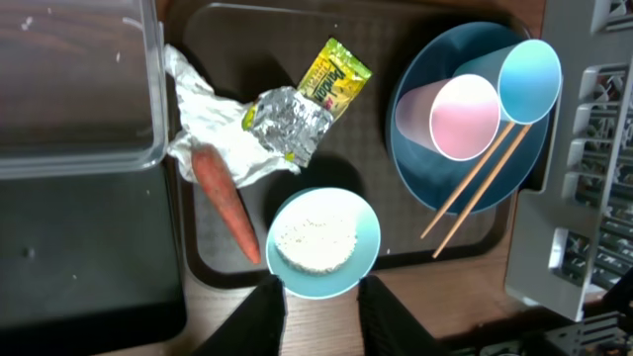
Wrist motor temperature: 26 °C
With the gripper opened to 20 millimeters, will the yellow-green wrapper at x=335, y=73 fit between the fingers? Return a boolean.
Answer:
False
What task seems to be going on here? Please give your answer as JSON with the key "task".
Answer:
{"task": "clearing or sorting dishes and leftover items from a tray"}
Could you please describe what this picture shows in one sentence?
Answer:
A dark tray on a wooden surface holds a carrot, crumpled white material, foil, a yellow-green wrapper, a light blue bowl, and a darker blue dish with two cups and a pair of sticks, with a clear container to the left and a grey rack to the right.
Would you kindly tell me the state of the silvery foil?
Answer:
The foil is crumpled.
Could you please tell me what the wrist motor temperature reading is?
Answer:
26 °C
